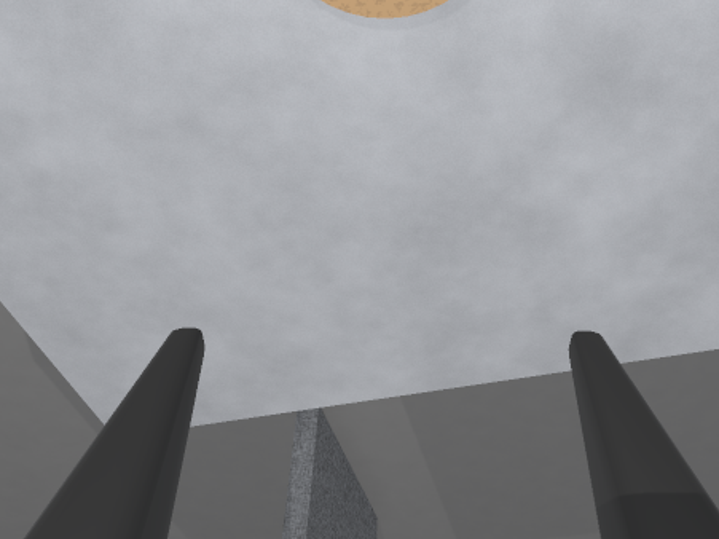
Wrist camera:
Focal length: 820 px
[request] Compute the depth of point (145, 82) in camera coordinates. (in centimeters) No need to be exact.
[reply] around 36 cm
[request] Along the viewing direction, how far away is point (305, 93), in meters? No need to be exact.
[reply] around 0.36 m
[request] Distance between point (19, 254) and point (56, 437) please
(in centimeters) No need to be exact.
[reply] around 181 cm
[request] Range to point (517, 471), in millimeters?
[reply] around 2136 mm
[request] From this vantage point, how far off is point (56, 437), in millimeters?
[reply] around 2091 mm
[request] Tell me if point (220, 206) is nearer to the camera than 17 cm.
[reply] no
